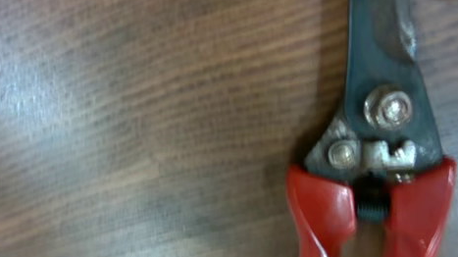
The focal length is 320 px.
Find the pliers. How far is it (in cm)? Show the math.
Pixel: (375, 177)
Endpoints: (304, 164), (456, 169)
Size in pixels = √((456 − 304)² + (169 − 164)²) = 152 px
Physical size ≈ 4.5 cm
Depth = focal length × physical size ÷ size in pixels = 320 × 4.5 ÷ 152 = 9.5 cm
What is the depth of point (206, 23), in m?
0.094
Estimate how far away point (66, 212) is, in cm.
12.3
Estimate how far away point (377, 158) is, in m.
0.095
